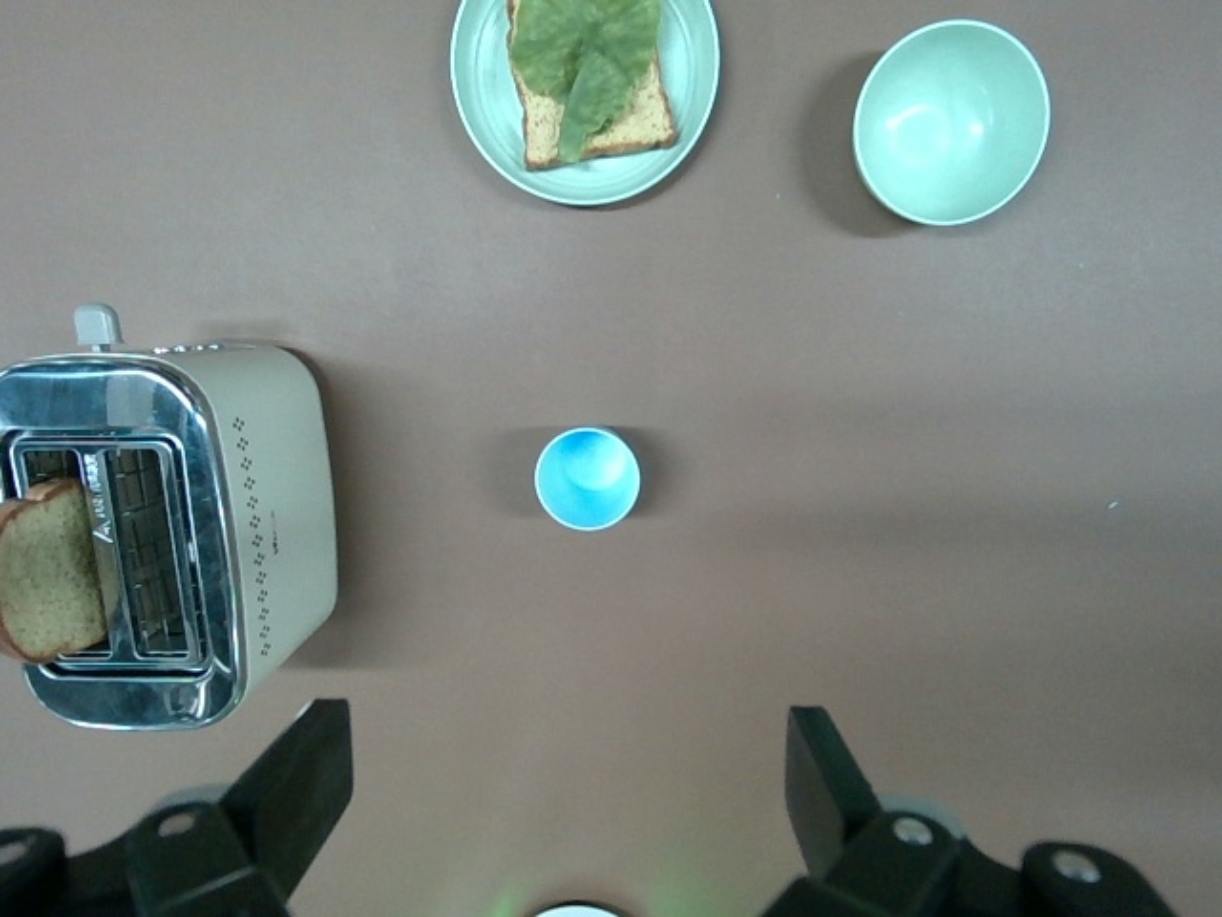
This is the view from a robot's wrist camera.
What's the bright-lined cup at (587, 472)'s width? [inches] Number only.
3

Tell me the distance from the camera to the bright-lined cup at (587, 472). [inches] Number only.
24

